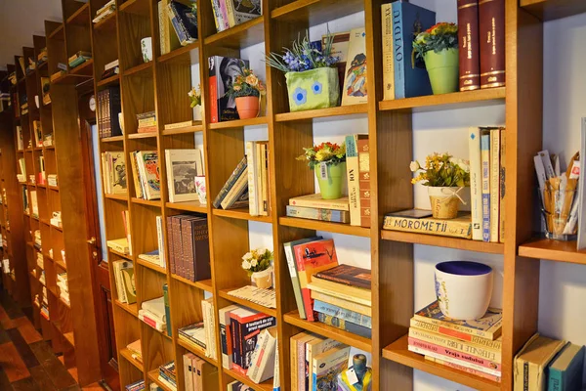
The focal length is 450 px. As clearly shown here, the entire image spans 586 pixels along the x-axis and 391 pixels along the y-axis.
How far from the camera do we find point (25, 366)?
3949 mm

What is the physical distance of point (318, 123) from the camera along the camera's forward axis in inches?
66.1

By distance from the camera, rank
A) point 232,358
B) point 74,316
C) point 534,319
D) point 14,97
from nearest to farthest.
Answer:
point 534,319 < point 232,358 < point 74,316 < point 14,97

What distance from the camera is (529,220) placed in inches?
41.9

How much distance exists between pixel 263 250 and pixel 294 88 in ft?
2.50

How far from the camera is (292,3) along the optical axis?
4.67 ft

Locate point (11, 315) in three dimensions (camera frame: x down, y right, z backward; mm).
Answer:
(1383, -3257, -5250)

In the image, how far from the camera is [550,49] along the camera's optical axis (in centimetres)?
110

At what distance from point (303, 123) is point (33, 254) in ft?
14.6

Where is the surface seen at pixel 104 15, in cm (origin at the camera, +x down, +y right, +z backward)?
(-96, -101, -242)

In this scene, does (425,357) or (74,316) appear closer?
(425,357)

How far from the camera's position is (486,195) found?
1.07m

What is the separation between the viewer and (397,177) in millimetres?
1342

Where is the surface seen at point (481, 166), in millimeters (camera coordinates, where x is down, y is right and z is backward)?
(-68, 447, -1073)

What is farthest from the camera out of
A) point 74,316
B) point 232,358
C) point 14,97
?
point 14,97

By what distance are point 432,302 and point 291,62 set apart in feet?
2.87

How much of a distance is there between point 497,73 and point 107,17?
2102mm

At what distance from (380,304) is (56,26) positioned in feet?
10.1

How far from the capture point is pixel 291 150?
1.61 m

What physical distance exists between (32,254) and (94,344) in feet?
6.45

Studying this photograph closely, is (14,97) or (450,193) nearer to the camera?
(450,193)

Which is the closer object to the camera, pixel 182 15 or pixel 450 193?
pixel 450 193

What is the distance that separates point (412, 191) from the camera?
142 centimetres
